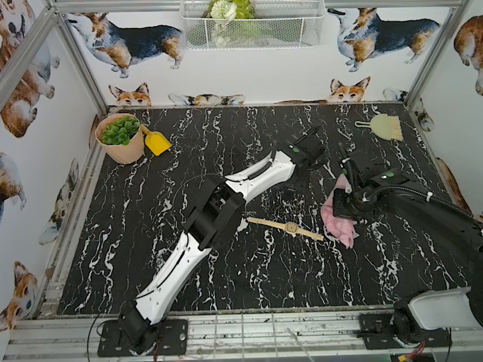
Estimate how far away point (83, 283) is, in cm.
83.6
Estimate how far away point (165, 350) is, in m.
0.744
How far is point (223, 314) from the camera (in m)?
0.801
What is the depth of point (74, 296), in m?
0.817
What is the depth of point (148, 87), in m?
1.212
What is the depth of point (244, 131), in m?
1.168
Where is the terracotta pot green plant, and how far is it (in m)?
(122, 135), 0.967 m
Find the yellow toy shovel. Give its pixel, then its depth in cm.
(156, 141), 112.0 cm
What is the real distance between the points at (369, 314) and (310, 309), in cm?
14.1
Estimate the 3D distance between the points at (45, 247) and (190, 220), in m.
0.549
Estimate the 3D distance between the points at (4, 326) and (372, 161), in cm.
109.6
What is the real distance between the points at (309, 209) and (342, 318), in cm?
28.8
